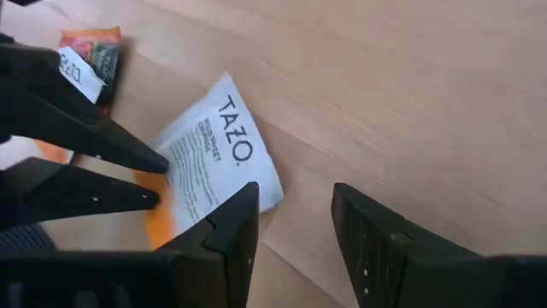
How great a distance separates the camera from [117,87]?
0.171 m

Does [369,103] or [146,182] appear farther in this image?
[146,182]

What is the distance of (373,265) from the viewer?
0.072 m

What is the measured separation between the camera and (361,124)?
10.3 centimetres

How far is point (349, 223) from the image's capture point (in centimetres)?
8.7

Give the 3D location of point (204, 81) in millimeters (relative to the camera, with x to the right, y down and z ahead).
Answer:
(-35, -36, 140)

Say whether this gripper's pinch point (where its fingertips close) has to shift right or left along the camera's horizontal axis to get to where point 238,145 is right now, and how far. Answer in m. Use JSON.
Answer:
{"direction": "left", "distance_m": 0.026}

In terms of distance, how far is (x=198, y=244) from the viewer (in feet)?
0.200

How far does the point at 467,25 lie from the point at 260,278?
0.391 feet

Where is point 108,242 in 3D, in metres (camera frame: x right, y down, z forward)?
(-0.092, 0.050, 0.153)

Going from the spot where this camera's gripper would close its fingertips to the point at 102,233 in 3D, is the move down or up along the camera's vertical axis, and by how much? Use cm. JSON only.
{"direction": "down", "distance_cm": 2.6}

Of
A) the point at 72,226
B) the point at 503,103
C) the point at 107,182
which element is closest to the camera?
the point at 503,103

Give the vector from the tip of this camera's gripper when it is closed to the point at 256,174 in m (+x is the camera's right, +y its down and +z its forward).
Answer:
(-0.018, -0.010, 0.010)

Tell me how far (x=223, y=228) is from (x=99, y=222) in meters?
0.128

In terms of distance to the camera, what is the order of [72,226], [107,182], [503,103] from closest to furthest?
[503,103] < [107,182] < [72,226]

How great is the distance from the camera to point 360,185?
0.100 metres

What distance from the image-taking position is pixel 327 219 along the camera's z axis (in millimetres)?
104

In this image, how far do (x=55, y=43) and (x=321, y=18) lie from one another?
0.694ft

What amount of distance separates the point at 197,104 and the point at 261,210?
0.208 feet

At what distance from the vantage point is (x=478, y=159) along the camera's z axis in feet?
0.282

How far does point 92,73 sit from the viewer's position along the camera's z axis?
0.176 m

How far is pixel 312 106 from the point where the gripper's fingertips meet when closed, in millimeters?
38

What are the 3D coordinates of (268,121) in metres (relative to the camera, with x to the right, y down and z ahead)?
(-0.002, -0.014, 0.121)

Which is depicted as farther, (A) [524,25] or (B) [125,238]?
(B) [125,238]

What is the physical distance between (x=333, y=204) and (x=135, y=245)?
4.25 inches

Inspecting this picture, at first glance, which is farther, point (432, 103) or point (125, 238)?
point (125, 238)

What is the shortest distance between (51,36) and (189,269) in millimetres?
261
